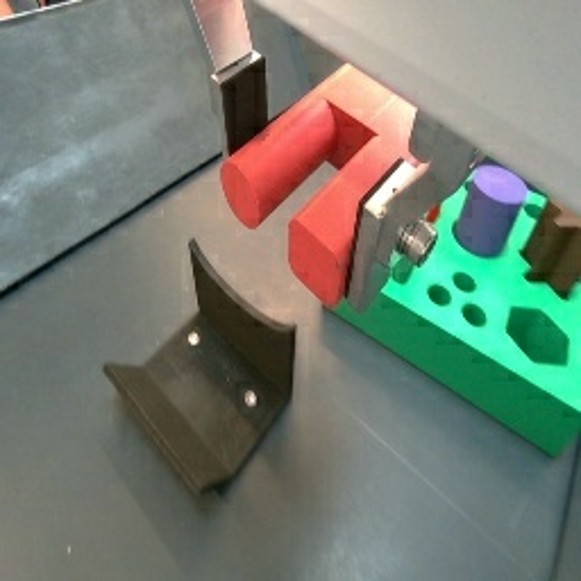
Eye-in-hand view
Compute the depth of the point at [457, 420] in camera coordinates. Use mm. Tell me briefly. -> The point at [457, 420] is at a depth of 312 mm.
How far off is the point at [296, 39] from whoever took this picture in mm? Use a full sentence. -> By my estimate, the point at [296, 39] is 659 mm from the camera.
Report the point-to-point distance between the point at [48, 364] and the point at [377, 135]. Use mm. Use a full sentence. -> The 3D distance between the point at [48, 364] and the point at [377, 135] comes to 335 mm.
